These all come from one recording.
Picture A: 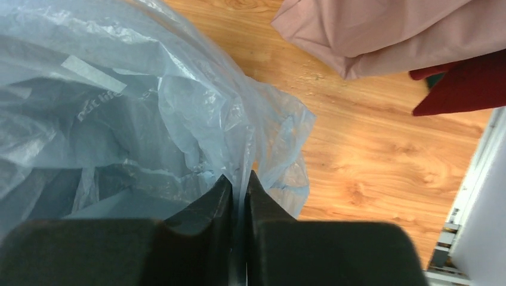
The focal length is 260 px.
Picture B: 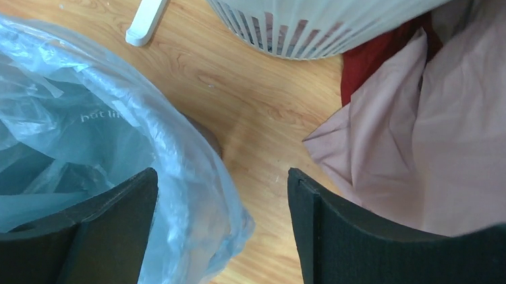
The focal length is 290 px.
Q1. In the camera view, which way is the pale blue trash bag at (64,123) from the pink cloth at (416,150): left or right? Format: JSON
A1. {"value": "left"}

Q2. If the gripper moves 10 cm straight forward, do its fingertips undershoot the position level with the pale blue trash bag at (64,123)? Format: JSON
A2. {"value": true}

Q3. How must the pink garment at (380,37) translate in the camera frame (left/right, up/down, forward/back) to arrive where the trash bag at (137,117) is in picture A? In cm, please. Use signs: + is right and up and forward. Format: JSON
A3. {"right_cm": -24.1, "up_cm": -5.9, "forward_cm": 9.0}

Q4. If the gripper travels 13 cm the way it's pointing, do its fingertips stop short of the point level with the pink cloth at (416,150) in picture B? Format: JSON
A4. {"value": false}

